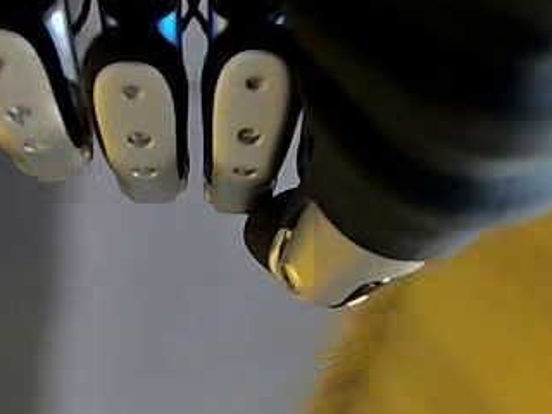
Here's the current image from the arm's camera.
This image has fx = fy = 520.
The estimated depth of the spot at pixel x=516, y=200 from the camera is 3 in.
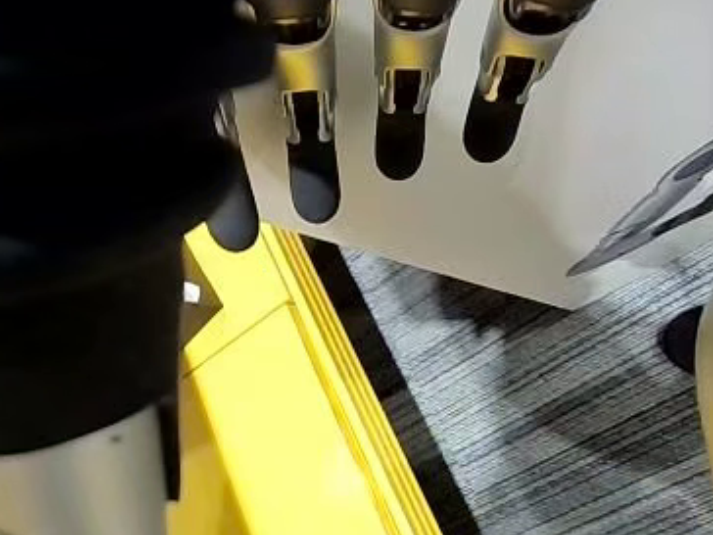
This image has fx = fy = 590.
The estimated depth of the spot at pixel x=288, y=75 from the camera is 5 in.
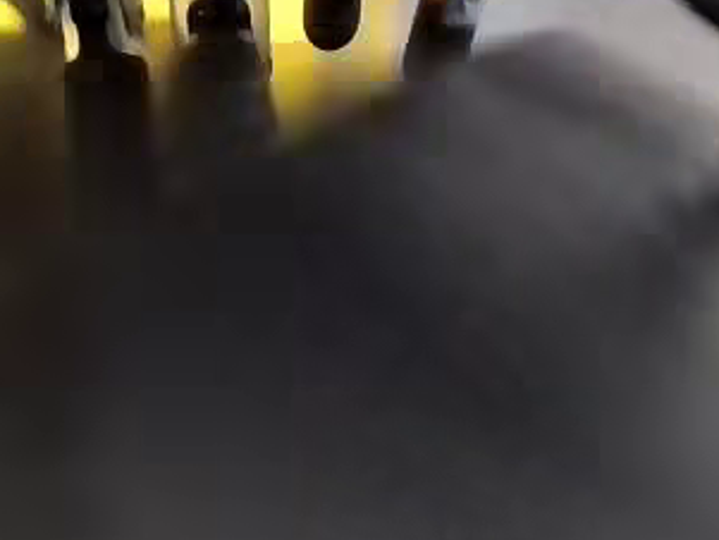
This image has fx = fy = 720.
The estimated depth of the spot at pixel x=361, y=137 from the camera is 4 in.
